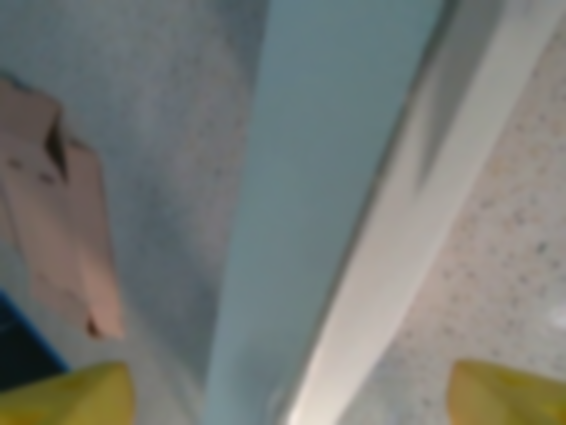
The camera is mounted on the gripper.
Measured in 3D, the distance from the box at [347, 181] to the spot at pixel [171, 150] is 249mm.
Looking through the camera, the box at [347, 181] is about 62mm away.
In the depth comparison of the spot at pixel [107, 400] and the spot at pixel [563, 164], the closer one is the spot at pixel [107, 400].
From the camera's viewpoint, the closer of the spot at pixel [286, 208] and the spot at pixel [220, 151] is the spot at pixel [286, 208].
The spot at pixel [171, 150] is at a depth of 293mm.
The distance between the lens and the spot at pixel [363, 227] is 65mm.
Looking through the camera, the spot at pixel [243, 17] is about 219mm away.
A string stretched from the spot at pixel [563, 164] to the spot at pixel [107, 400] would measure 173mm.
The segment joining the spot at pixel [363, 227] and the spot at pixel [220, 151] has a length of 212mm.
